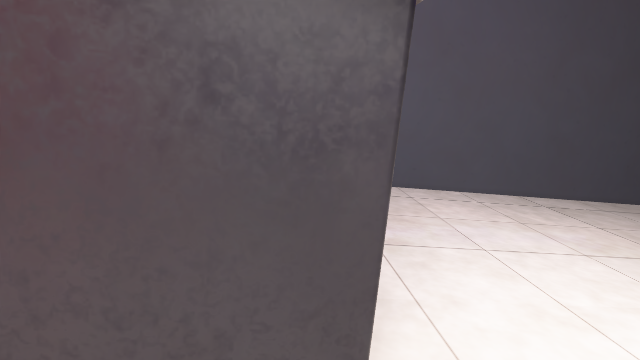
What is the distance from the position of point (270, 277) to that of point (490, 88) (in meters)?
3.37

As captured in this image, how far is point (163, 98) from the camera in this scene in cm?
81.4

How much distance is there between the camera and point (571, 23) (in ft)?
11.93

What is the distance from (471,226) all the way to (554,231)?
1.929ft

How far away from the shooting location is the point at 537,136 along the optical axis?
3.81 m

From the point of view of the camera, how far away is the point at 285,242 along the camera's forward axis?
900 mm

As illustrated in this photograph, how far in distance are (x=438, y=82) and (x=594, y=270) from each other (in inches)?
81.37

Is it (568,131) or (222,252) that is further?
(568,131)

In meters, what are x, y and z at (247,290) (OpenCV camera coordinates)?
(-0.161, 0.246, 0.912)

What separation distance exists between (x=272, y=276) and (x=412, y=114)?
298.2 centimetres

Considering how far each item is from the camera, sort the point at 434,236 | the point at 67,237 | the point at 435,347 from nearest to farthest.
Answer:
the point at 67,237
the point at 435,347
the point at 434,236

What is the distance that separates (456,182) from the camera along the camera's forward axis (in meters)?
3.80

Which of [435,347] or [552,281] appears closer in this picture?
[435,347]

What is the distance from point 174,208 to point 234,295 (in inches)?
9.21

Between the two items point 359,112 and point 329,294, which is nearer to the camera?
point 359,112

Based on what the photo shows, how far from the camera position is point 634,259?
228.0 cm

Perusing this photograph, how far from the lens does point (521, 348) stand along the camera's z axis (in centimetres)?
126.4

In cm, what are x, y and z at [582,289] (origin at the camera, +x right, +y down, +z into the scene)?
(114.0, 47.5, 177.8)

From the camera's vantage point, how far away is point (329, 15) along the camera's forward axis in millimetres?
819

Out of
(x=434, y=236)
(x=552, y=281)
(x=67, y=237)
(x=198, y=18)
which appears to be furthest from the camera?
(x=434, y=236)

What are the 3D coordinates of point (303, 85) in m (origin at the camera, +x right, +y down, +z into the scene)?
(-0.034, -0.194, 0.840)

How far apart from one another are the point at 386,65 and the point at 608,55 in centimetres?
391.3

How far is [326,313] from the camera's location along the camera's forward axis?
0.94 meters
